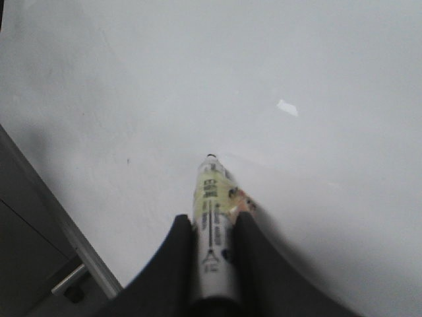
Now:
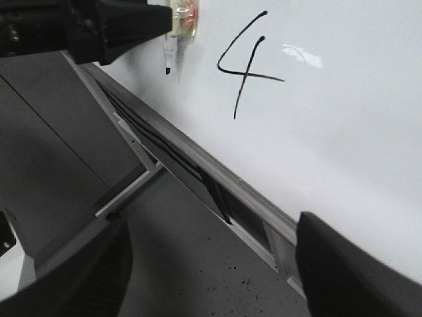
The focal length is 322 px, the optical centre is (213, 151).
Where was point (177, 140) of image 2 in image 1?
[109, 288]
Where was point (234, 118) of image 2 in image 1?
hidden
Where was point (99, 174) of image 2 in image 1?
[55, 245]
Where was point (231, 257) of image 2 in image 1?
out of view
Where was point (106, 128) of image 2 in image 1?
hidden
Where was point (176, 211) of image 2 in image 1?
hidden
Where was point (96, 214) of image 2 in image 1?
[52, 290]
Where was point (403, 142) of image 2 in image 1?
out of view
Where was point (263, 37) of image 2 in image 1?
hidden
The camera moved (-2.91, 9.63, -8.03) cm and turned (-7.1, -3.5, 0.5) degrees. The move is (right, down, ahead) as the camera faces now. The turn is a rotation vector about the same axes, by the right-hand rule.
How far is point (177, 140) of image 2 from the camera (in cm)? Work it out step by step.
In image 1: (109, 288)
Lens distortion: small
With the camera's turn undone = (109, 288) rotated by (7.1, 3.5, -0.5) degrees = (135, 242)
Disparity in y = 242 - 140 = 102 px
Pixels from centre = 242 - 151 = 91 px
Depth = (focal length · move down - pixels from centre · move ahead) / disparity = (322 · 9.63 - 91 · (-8.03)) / 102 = (3100.86 - (-730.73)) / 102 = 3831.59 / 102 = 37.6 cm
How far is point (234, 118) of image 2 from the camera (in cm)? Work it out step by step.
In image 1: hidden, so can't triangulate
Depth ≈ 31.5 cm
